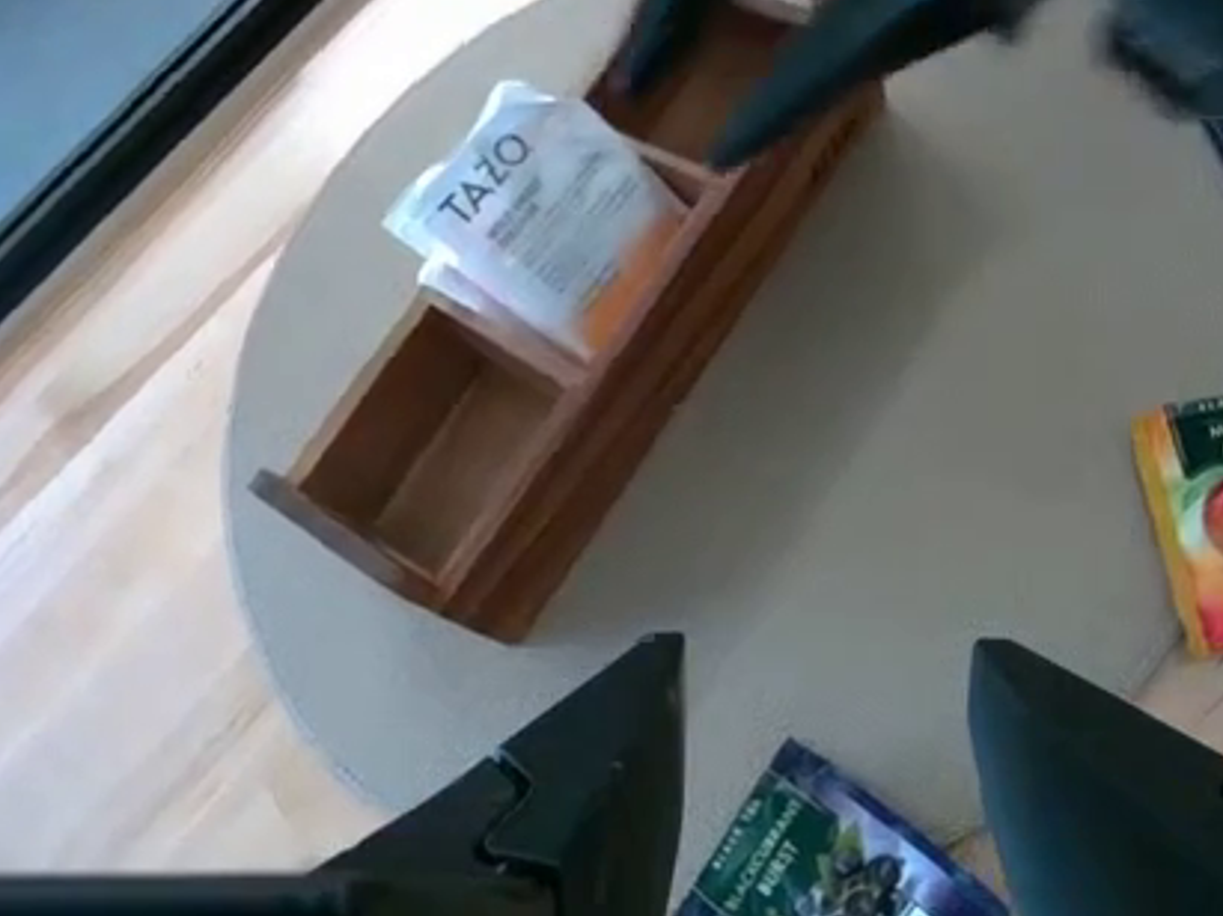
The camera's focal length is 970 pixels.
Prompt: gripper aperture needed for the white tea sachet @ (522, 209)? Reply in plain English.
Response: The span of the white tea sachet @ (522, 209) from edge to edge is 2.9 inches.

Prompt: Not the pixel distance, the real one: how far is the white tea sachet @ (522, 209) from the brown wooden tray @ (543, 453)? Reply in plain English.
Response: The actual distance between the white tea sachet @ (522, 209) and the brown wooden tray @ (543, 453) is close to 3.1 inches.

